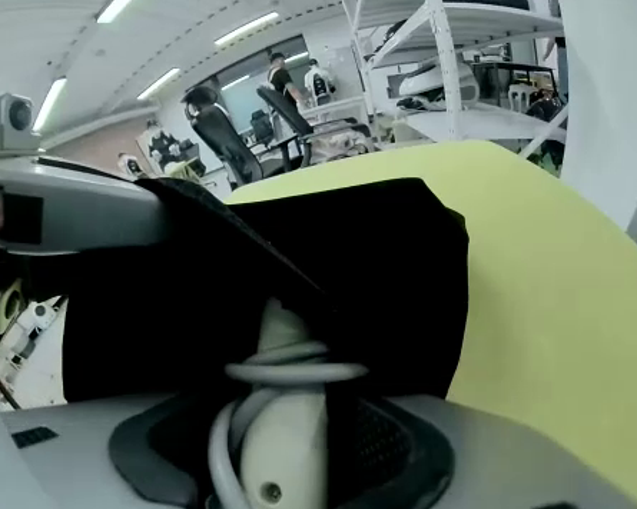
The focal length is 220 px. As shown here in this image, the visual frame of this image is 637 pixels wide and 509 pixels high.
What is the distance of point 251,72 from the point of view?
418.8cm

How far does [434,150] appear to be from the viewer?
0.40 m

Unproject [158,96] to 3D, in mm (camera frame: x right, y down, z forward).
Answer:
(-3956, -4261, 4038)

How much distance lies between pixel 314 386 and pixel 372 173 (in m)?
0.37

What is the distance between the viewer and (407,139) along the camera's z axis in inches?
94.48

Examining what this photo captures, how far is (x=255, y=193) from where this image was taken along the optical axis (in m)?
0.48

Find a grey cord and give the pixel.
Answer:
(225, 466)

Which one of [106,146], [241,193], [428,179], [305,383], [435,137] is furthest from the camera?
[106,146]

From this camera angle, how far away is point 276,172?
4.775 ft

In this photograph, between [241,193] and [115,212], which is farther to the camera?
[241,193]

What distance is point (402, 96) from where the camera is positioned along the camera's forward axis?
1.08 meters

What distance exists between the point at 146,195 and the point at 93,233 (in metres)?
0.03

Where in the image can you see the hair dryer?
(288,451)

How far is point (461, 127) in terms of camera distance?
0.58m

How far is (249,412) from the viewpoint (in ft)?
0.23

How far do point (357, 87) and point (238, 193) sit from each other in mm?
5098

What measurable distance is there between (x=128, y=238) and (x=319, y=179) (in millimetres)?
393

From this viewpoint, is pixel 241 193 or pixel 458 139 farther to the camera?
pixel 458 139

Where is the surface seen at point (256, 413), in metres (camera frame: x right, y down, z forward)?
(-0.022, 0.062, 0.069)
